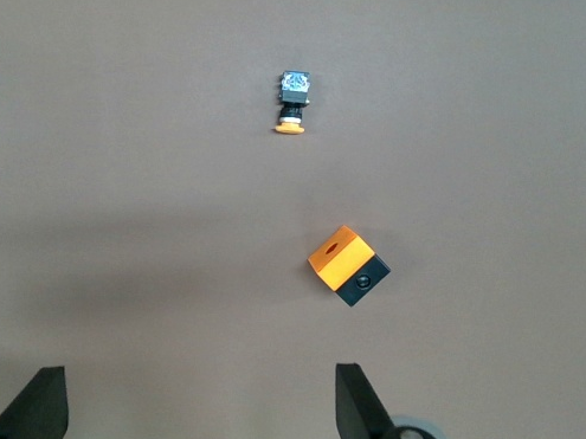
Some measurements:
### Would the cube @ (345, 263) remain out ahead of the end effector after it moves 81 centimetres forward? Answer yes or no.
No.

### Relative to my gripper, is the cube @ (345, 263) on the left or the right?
Right.

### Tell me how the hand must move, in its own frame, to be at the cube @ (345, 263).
Right by 15.9 centimetres, down by 6.0 centimetres, forward by 41.0 centimetres.

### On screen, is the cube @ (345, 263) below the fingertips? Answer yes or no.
No.

